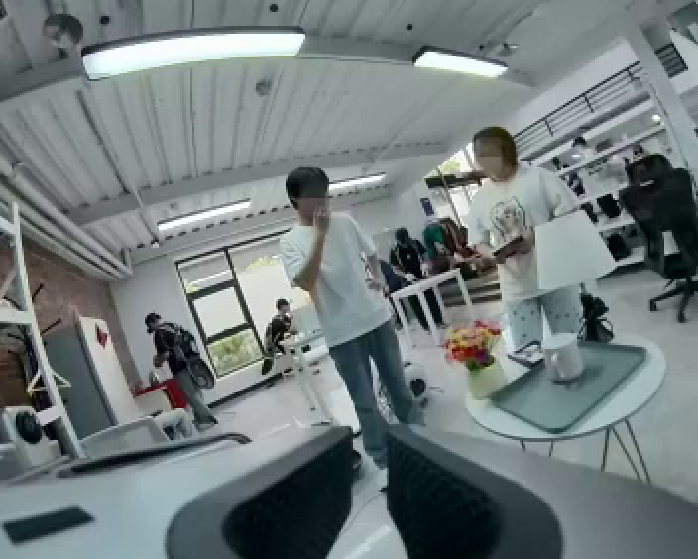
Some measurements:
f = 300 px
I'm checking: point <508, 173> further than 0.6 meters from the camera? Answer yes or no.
Yes.
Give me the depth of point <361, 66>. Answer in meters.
2.34
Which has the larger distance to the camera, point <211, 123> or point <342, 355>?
point <211, 123>
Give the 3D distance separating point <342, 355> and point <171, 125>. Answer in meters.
2.38
